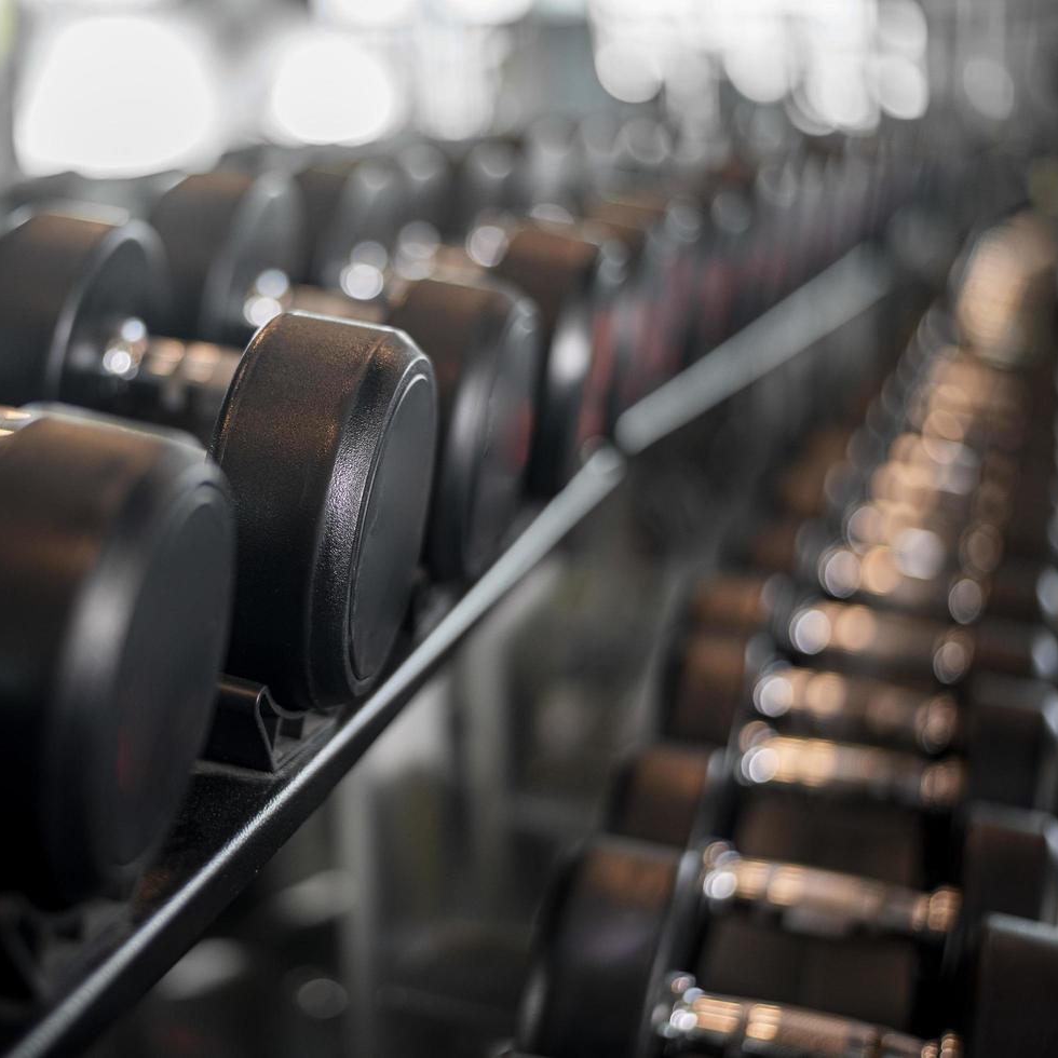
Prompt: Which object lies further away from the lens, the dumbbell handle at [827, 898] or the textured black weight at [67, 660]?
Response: The dumbbell handle.

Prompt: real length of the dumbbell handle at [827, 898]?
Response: Around 13.5 cm, longest side.

